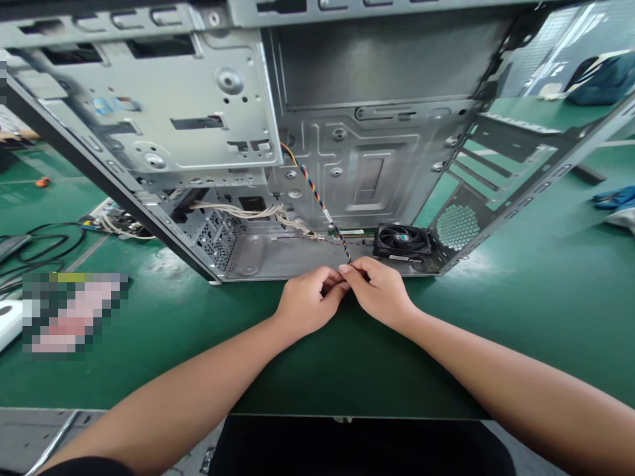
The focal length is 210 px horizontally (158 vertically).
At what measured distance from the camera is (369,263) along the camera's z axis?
28.6 centimetres

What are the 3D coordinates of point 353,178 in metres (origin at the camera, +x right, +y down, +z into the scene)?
(0.057, -0.128, 0.349)

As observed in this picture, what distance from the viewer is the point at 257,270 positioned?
0.384 meters

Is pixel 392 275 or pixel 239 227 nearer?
pixel 392 275

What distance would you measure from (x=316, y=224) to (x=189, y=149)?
31.0cm

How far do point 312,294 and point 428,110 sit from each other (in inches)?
13.07

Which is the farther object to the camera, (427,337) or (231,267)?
(231,267)

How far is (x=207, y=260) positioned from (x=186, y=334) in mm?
158

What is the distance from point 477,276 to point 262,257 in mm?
390

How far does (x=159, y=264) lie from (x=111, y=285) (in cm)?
8.9

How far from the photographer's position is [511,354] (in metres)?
0.229

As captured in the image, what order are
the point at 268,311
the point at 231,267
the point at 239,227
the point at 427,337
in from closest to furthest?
the point at 427,337
the point at 268,311
the point at 231,267
the point at 239,227

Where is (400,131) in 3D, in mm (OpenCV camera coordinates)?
(109, -186, 290)

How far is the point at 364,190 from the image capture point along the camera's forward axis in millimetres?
377

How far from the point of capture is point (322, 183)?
352 millimetres

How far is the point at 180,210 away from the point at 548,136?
1.240ft

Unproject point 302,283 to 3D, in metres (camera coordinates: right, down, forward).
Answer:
(-0.021, 0.079, 0.267)

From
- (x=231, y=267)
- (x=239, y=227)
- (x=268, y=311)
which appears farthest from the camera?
(x=239, y=227)

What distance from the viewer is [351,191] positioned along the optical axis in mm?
377

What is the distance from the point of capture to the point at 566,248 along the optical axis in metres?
0.428

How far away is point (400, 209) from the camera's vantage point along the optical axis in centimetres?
41.9

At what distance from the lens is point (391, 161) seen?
1.084 ft

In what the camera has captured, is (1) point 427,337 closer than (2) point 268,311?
Yes
